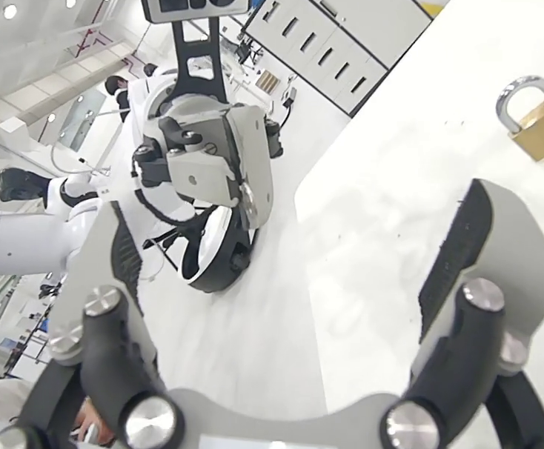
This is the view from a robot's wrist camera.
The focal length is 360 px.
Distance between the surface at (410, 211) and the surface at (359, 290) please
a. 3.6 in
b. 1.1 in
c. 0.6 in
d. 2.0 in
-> a
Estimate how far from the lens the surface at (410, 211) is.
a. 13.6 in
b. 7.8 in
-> a
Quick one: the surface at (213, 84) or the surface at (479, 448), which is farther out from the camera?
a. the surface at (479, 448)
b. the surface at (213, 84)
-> b
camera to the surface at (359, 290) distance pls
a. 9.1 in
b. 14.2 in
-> b
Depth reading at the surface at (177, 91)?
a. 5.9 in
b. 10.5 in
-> b
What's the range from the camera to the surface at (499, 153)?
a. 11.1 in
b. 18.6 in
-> a
